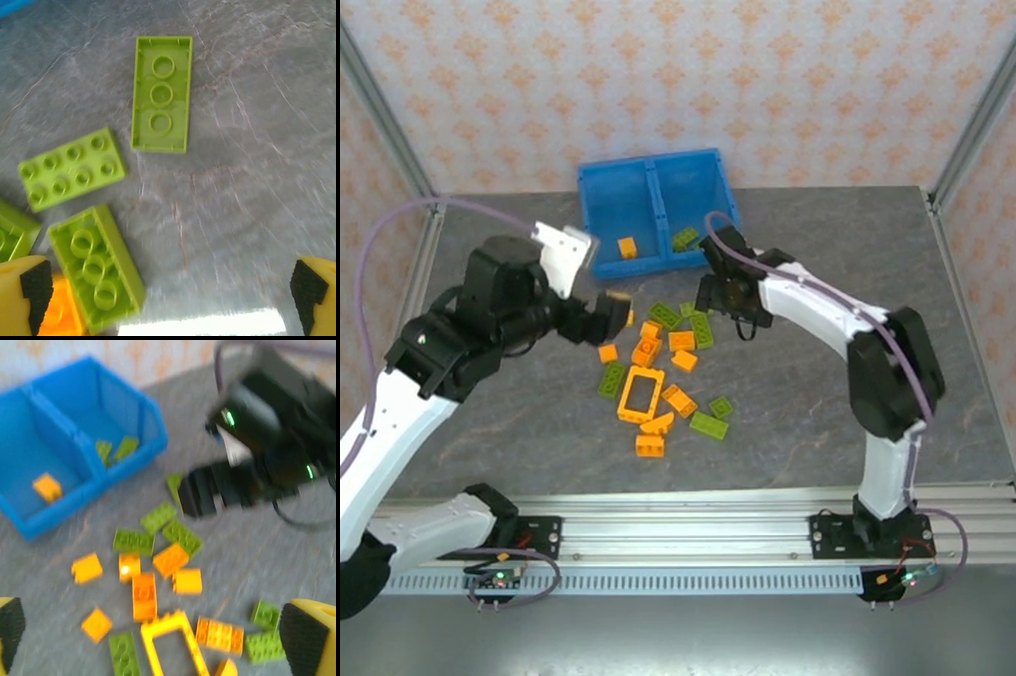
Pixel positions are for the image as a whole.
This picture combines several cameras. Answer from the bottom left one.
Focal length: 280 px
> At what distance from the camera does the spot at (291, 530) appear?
It's roughly 50.6 cm from the lens.
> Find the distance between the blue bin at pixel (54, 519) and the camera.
42.7 cm or so.
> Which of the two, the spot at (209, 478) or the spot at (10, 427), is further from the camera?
The more distant is the spot at (10, 427).
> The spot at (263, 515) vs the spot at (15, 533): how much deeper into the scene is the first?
Just about 7.1 cm.
